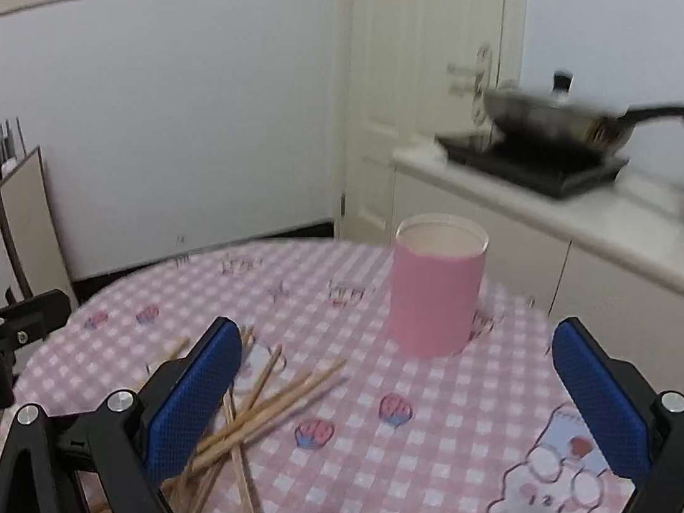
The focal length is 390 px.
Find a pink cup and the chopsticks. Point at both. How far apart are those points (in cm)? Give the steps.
Pink cup: at (438, 290), depth ≈ 30.0 cm
Chopsticks: at (266, 406), depth ≈ 25.2 cm
Offset across the image ≈ 15.4 cm
Depth offset = 30.0 − 25.2 = 4.8 cm
Total distance = √(offset across the image² + depth offset²) = √(15.4² + 4.8²) = 16.1 cm
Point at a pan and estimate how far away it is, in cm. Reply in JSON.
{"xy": [553, 115], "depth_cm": 57.6}
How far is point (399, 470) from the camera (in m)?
0.220
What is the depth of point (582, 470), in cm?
20.9
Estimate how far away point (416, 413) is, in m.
0.268
